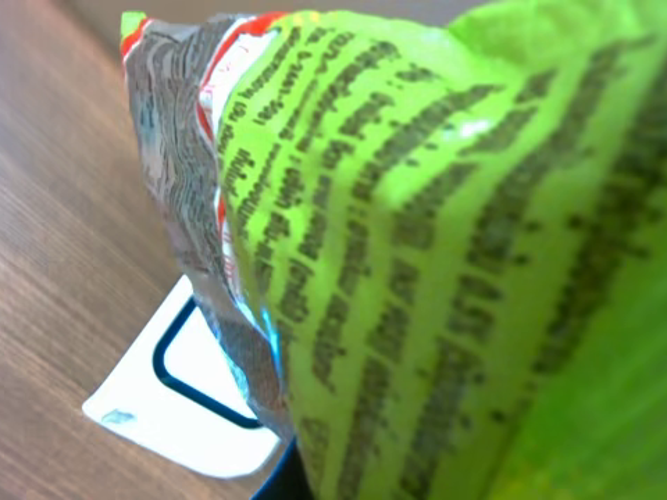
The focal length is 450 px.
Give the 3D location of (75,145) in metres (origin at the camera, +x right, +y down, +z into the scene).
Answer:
(-0.157, -0.064, 0.281)

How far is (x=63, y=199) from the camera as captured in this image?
26.9cm

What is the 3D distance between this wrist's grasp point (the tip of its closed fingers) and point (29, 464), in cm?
21.4

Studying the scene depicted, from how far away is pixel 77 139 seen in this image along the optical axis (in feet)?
0.93

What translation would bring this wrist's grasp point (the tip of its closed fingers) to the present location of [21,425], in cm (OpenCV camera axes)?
(-15.9, 5.3, 13.4)

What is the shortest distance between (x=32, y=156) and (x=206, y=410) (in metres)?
0.18

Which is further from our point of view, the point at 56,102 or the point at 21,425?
the point at 56,102

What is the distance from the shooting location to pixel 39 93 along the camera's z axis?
278 millimetres

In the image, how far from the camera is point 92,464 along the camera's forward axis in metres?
0.24

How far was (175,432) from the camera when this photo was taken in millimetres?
212

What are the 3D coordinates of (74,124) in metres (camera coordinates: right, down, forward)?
(-0.160, -0.078, 0.284)

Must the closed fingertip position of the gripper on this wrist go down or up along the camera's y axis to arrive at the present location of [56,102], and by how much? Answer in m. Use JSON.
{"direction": "up", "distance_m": 0.125}

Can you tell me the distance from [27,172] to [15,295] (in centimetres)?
7.1

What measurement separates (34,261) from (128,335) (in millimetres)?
64

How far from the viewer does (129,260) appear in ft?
0.92

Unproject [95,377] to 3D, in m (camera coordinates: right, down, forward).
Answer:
(-0.130, 0.070, 0.252)

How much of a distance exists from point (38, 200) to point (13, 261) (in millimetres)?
38

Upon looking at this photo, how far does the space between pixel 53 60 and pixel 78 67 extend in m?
0.01

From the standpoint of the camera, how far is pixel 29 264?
0.25 metres

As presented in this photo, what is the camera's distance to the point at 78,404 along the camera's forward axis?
24.4 cm

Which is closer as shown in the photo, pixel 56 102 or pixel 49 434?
pixel 49 434

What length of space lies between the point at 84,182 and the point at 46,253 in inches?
1.91

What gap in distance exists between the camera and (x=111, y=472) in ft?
0.80
